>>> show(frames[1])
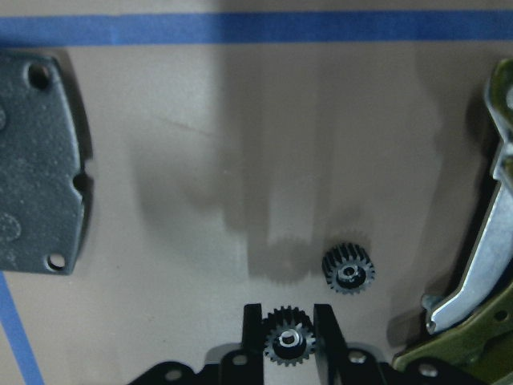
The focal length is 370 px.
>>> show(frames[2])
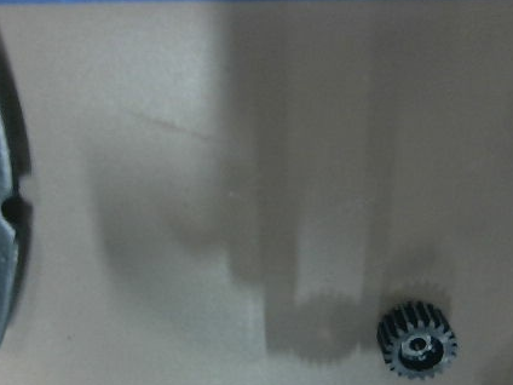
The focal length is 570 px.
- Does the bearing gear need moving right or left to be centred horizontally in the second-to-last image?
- left
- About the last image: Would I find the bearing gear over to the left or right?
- right
